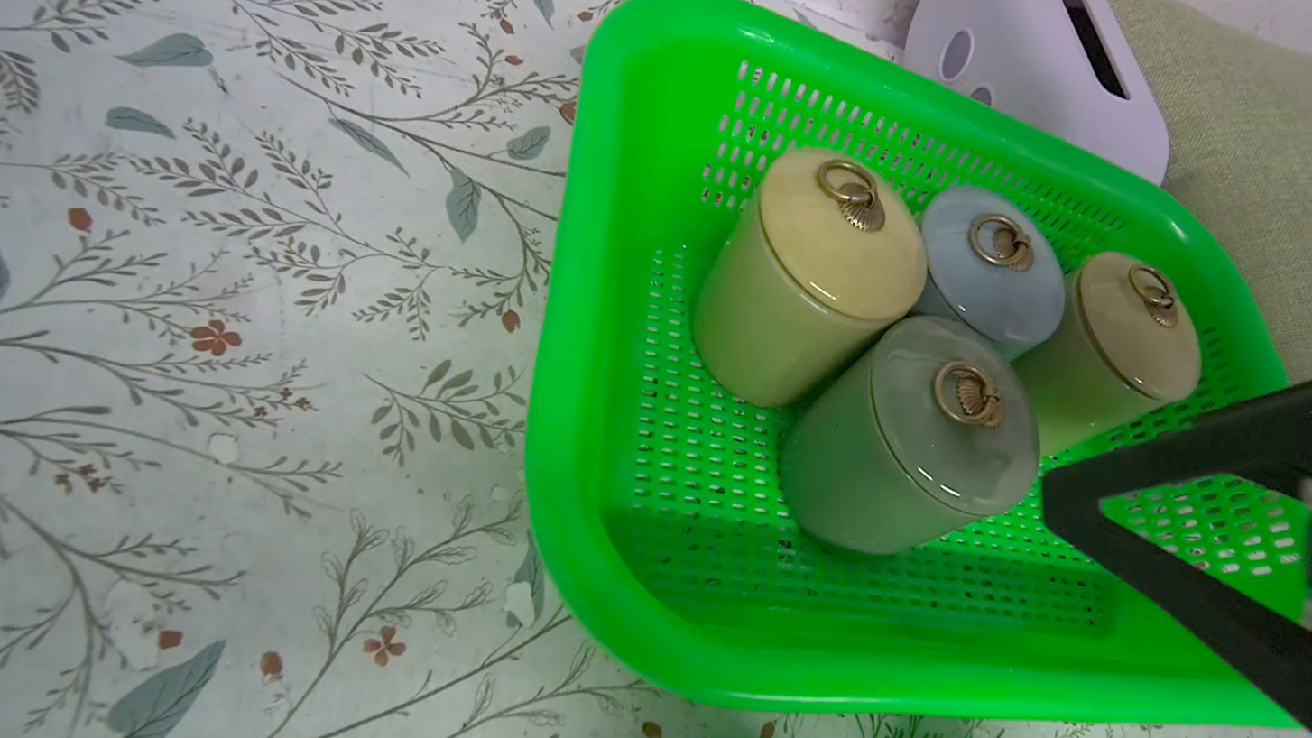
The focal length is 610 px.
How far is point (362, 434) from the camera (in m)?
0.234
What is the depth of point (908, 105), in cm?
28.9
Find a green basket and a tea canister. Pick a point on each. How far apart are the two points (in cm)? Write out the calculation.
Green basket: at (989, 627), depth ≈ 30.5 cm
Tea canister: at (815, 277), depth ≈ 22.9 cm
Gap in the image plane ≈ 17.6 cm
Depth gap = 30.5 − 22.9 = 7.6 cm
Total distance = √(gap in the image plane² + depth gap²) = √(17.6² + 7.6²) = 19.2 cm
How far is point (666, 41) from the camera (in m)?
0.245
